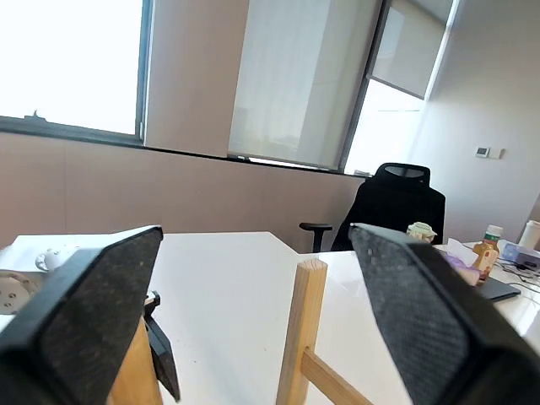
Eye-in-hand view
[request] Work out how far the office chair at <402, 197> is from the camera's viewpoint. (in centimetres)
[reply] roughly 153.0 cm
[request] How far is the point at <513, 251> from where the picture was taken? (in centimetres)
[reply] roughly 117.5 cm
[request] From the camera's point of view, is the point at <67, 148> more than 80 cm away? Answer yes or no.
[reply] yes
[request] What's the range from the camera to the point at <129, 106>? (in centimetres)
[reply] roughly 131.8 cm
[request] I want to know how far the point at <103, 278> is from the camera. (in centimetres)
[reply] roughly 6.8 cm
